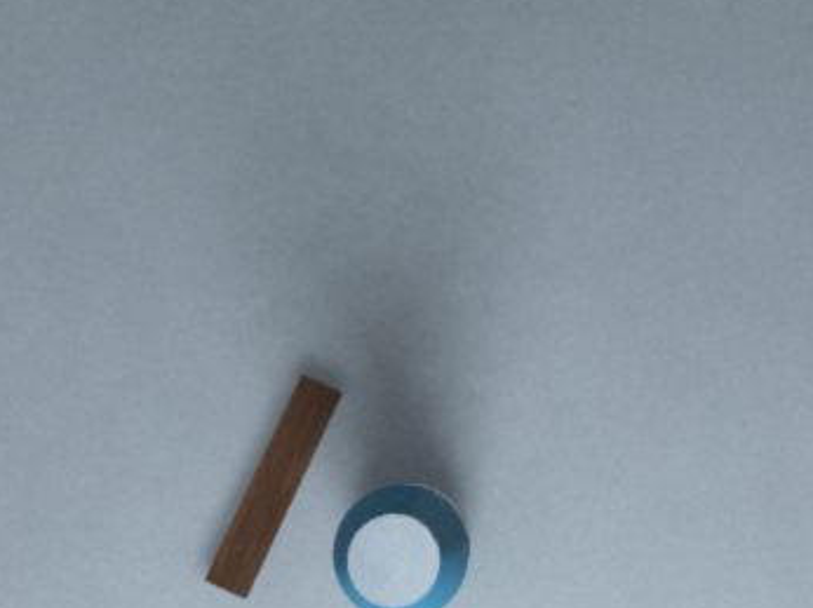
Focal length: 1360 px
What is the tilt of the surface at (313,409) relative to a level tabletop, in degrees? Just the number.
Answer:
1
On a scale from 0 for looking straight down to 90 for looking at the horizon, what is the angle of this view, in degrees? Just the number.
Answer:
8
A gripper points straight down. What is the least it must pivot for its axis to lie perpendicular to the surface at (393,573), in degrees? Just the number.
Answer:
0
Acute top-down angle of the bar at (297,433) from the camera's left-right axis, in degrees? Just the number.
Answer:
65
